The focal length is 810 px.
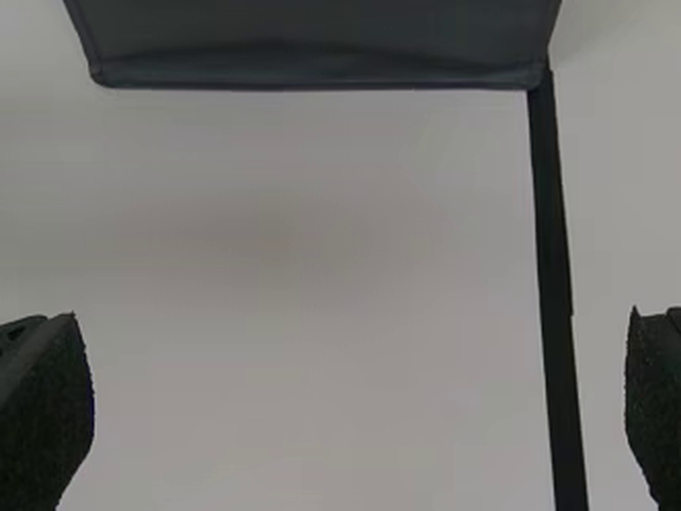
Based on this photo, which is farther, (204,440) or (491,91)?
(491,91)

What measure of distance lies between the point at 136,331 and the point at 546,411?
0.23m

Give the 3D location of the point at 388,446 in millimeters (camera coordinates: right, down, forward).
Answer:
(26, 102, 428)

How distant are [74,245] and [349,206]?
0.16 meters

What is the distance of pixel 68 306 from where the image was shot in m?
0.47

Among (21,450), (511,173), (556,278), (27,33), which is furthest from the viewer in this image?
(27,33)

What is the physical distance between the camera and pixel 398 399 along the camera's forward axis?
0.44 m

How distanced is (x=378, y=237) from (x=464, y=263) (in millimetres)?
54

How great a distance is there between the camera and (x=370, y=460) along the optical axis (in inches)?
16.72

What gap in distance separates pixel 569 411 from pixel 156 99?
0.33 metres

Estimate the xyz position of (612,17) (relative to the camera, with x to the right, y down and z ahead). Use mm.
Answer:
(192, -168, 559)

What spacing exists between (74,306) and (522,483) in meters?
0.27

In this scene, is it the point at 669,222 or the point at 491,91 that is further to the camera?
the point at 491,91

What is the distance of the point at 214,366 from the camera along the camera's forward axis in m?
0.45

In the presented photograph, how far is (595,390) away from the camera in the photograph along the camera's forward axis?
17.18 inches

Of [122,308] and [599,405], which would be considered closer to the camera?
[599,405]

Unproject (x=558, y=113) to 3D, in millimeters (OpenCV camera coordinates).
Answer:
(144, -93, 523)

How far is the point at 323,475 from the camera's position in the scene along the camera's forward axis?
423 millimetres

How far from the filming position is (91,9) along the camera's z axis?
49.3 cm

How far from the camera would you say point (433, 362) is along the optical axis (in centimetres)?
44.8

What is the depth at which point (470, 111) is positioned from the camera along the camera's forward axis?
0.53m

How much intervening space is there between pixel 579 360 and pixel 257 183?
221mm

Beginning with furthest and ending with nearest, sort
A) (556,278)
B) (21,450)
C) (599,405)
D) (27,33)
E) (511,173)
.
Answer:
(27,33), (511,173), (556,278), (599,405), (21,450)
